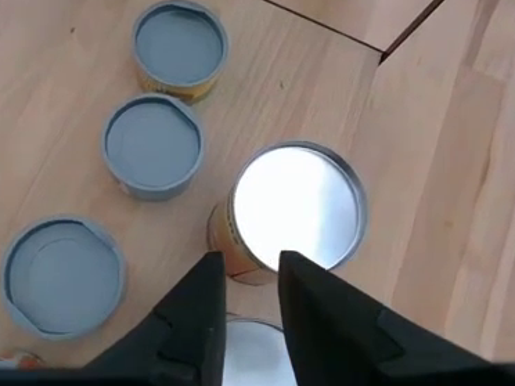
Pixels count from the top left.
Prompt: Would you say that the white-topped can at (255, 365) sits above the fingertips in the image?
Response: no

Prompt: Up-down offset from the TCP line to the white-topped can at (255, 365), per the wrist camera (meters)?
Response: down 0.084

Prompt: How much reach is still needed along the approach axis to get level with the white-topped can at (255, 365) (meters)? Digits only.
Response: 0.064

